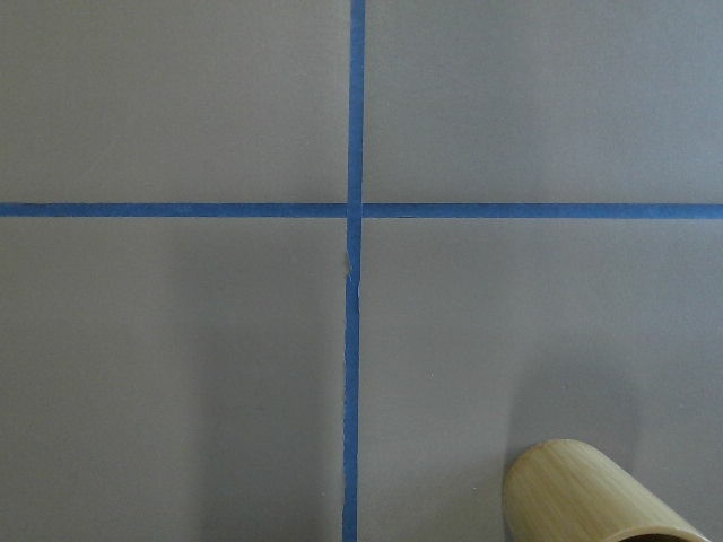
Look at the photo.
Say the depth of point <441, 17>. Answer in centimeters.
=> 36.4 cm.
Depth difference? point <104, 219> vs. point <578, 507>. Answer in centimeters.
=> 11.1 cm.
Estimate the real-world distance between point <446, 147> and point <441, 17>. Answer in centimeters.
=> 9.1 cm.
Depth estimate for point <410, 37>, please. Answer in centimeters.
=> 36.4 cm.
